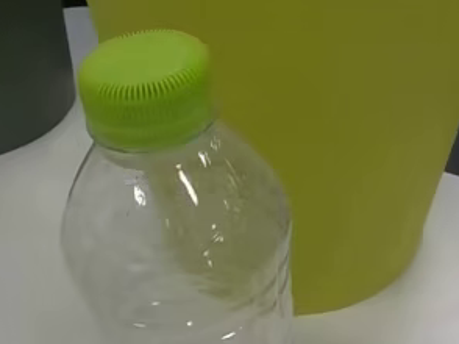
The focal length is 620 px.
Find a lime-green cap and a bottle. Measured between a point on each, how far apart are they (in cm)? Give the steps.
Lime-green cap: at (160, 89), depth ≈ 12.9 cm
Bottle: at (183, 255), depth ≈ 14.8 cm
Difference across the image ≈ 3.5 cm
Depth difference = 14.8 - 12.9 = 1.9 cm
Total distance = √(difference across the image² + depth difference²) = √(3.5² + 1.9²) = 4.0 cm
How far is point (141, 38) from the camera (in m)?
0.142
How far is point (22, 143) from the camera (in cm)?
48.4
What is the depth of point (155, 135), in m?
0.136
